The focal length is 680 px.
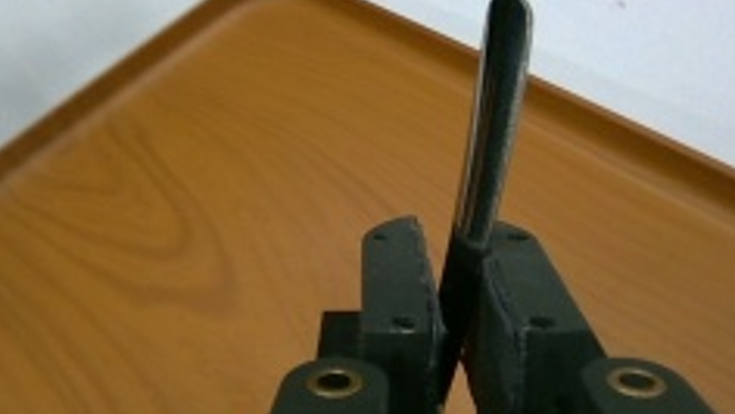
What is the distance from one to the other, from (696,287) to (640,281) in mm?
14

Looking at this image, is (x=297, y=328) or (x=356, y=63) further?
(x=356, y=63)

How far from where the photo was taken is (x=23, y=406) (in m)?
0.222

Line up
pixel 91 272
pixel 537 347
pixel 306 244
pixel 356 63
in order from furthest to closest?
pixel 356 63 → pixel 91 272 → pixel 306 244 → pixel 537 347

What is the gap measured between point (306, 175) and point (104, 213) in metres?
0.087

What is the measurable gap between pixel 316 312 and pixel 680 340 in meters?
0.103

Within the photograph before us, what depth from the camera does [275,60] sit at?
30.1 cm

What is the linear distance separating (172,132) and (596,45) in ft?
0.574

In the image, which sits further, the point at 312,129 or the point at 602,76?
the point at 312,129

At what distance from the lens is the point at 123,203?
10.72 inches

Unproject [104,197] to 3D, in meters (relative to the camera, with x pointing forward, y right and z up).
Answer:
(0.279, -0.107, 0.004)

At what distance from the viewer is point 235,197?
0.253 m

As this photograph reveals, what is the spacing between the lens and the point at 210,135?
283 millimetres

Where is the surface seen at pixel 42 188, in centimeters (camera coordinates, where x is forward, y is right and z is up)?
(29.8, -14.2, 0.8)

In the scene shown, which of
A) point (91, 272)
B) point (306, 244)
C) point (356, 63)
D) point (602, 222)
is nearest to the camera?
point (602, 222)

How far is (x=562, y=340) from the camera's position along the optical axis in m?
0.075

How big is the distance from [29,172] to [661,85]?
26.6 centimetres

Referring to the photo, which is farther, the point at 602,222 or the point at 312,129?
the point at 312,129

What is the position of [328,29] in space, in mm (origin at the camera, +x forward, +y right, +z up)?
(304, -17, 79)

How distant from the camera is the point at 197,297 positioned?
0.745 feet

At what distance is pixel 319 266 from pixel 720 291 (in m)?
0.117

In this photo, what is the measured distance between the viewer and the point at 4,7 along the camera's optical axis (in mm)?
442

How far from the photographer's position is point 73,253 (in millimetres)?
263
